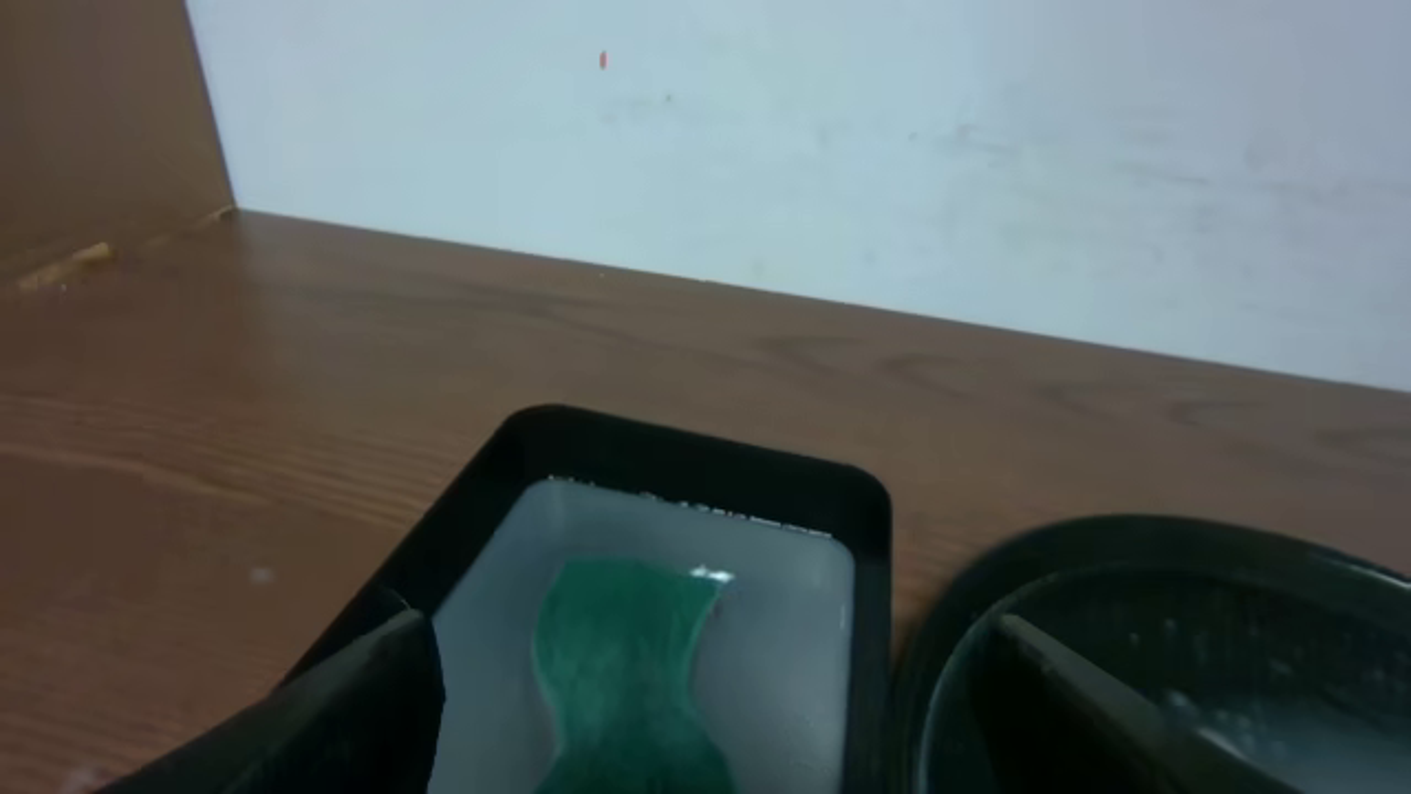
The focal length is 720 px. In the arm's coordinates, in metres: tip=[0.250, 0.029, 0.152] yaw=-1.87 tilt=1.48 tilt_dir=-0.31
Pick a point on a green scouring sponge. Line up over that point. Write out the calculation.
Green scouring sponge: at (625, 609)
Spot straight below the gripper: below the image
Error right in the image ≈ -0.017 m
Error up in the image ≈ 0.127 m
Image right, in the arm's axes = (cos(yaw), sin(yaw)) = (cos(-1.87), sin(-1.87)) = (-0.295, -0.956)
Image up, in the arm's axes = (-sin(yaw), cos(yaw)) = (0.956, -0.295)
Move = error right · image right + error up · image up = -0.017 · (-0.295, -0.956) + 0.127 · (0.956, -0.295) = (0.126, -0.021) m
Goal = tip + move = (0.250, 0.029) + (0.126, -0.021) = (0.376, 0.008) m
Distance to move = √(0.126² + (-0.021)²) = 0.128 m
Lined up already (within 0.02 m)? 0.128 ≥ 0.02, so no
